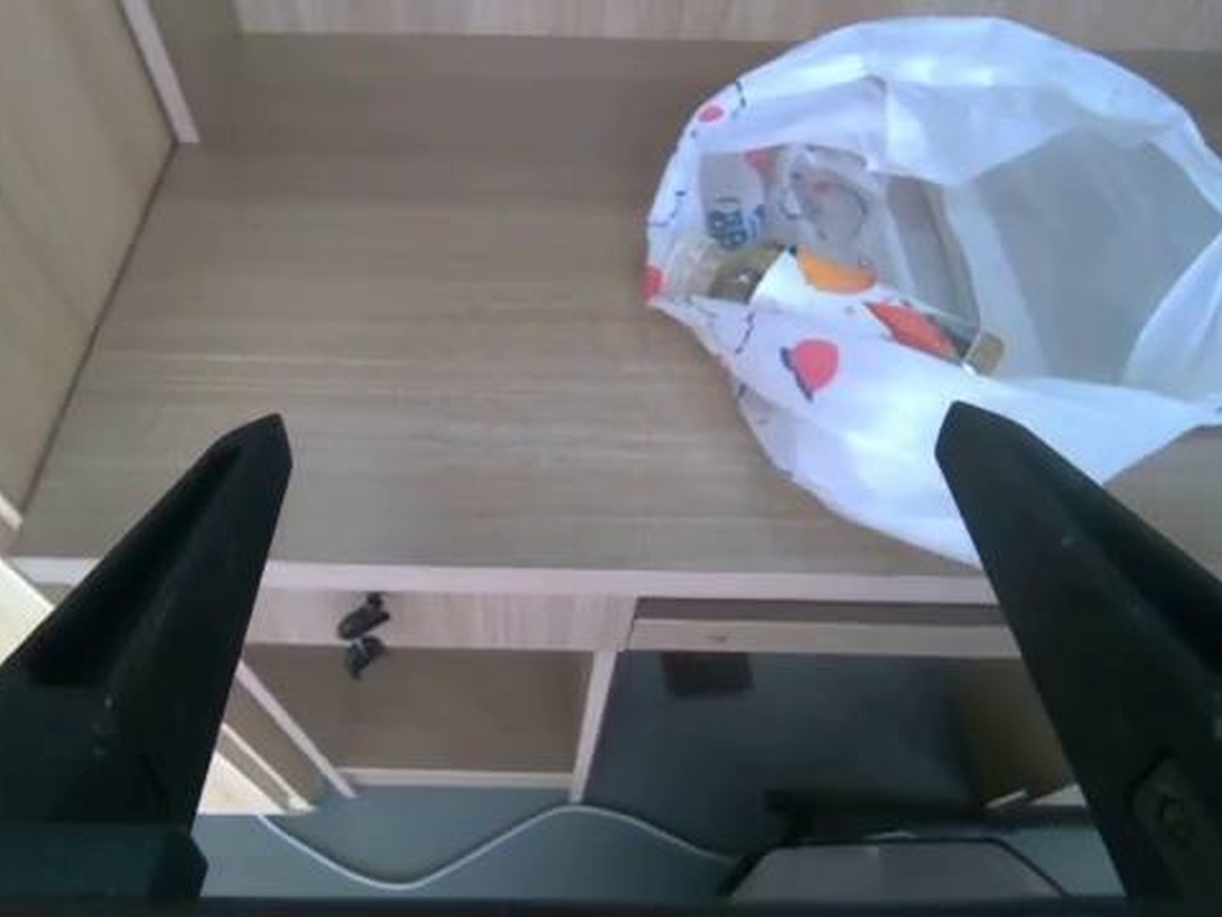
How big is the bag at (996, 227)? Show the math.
Actual size ≈ 25.8 cm
Edges: (749, 422), (1165, 95)
Size in the image = sqrt((1165 - 749)^2 + (422 - 95)^2) = 529 px
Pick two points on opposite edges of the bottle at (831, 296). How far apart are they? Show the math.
Actual size ≈ 17.5 cm
Edges: (670, 256), (996, 338)
Size in the image = sqrt((996 - 670)^2 + (338 - 256)^2) = 336 px
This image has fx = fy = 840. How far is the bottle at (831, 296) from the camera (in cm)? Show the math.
Distance = focal length * actual size / size in the image = 840 * 17.5 / 336 = 43.8 cm
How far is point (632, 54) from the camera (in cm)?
66.0
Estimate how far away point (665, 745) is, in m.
1.066
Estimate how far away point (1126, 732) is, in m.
0.087
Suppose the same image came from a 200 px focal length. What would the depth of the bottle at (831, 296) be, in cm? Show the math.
Distance = focal length * actual size / size in the image = 200 * 17.5 / 336 = 10.4 cm
